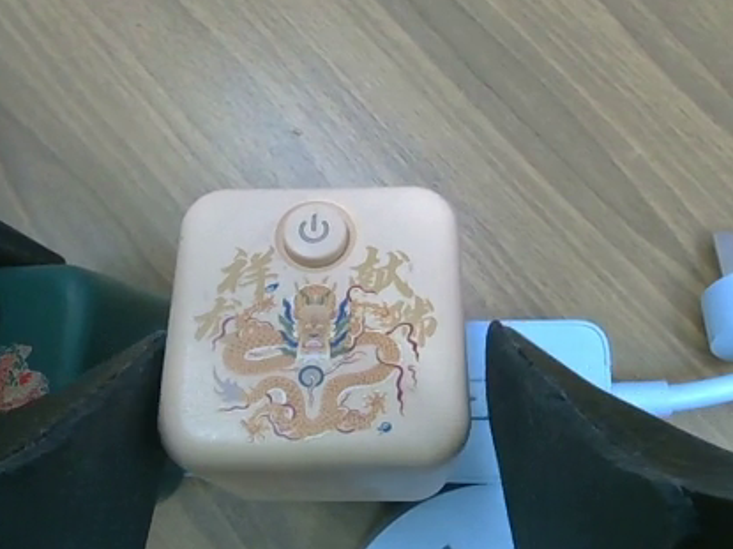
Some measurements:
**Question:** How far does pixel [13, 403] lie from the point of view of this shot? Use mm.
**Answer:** It's 145mm away.

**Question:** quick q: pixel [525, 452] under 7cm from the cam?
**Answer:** Nope

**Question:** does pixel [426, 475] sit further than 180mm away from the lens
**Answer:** Nope

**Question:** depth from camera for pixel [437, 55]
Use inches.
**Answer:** That's 9.5in.

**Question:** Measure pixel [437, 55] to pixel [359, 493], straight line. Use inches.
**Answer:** I get 6.1in.

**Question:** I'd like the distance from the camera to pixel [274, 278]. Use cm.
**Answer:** 13.3cm from the camera.

